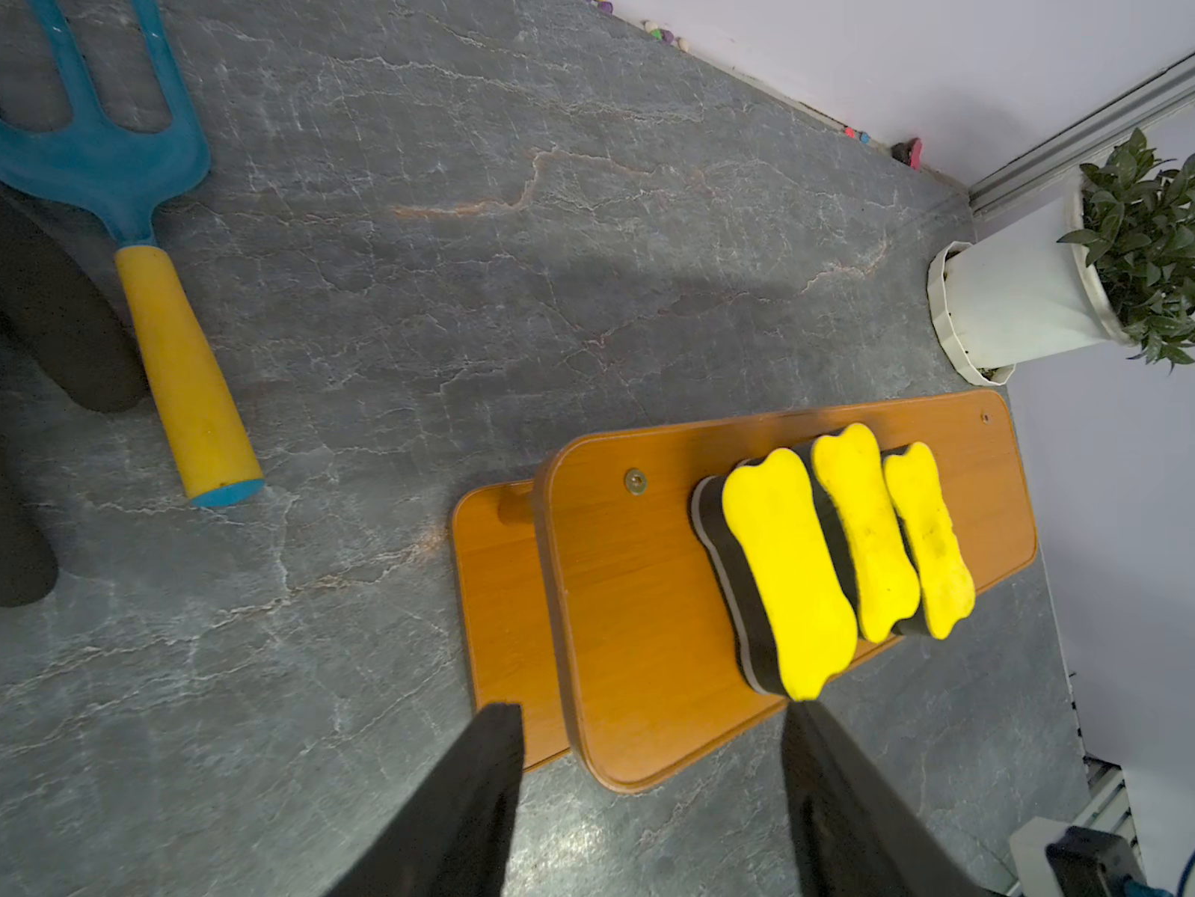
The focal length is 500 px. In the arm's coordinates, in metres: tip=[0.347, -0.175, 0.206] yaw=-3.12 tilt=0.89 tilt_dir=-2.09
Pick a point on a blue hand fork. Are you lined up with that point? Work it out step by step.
Blue hand fork: at (97, 166)
Spot straight below the gripper: (439, 644)
Offset right in the image ≈ -0.154 m
Offset up in the image ≈ 0.181 m
Image right, in the arm's axes = (cos(yaw), sin(yaw)) = (cos(-3.12), sin(-3.12)) = (-1.000, -0.022)
Image up, in the arm's axes = (-sin(yaw), cos(yaw)) = (0.022, -1.000)
Move = offset right * image right + offset up * image up = -0.154 * (-1.000, -0.022) + 0.181 * (0.022, -1.000) = (0.158, -0.178) m
New position = tip + move = (0.347, -0.175) + (0.158, -0.178) = (0.505, -0.353) m
Length of the move = sqrt(0.158^2 + (-0.178)^2) = 0.238 m
Lined up (within 0.02 m)? 0.238 >= 0.02, so no
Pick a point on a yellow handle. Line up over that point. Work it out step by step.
Yellow handle: at (212, 450)
Spot straight below the gripper: (439, 644)
Offset right in the image ≈ -0.097 m
Offset up in the image ≈ 0.074 m
Image right, in the arm's axes = (cos(yaw), sin(yaw)) = (cos(-3.12), sin(-3.12)) = (-1.000, -0.022)
Image up, in the arm's axes = (-sin(yaw), cos(yaw)) = (0.022, -1.000)
Move = offset right * image right + offset up * image up = -0.097 * (-1.000, -0.022) + 0.074 * (0.022, -1.000) = (0.099, -0.072) m
New position = tip + move = (0.347, -0.175) + (0.099, -0.072) = (0.446, -0.247) m
Length of the move = sqrt(0.099^2 + (-0.072)^2) = 0.122 m
Lined up to begin with (within 0.02 m)? 0.122 >= 0.02, so no
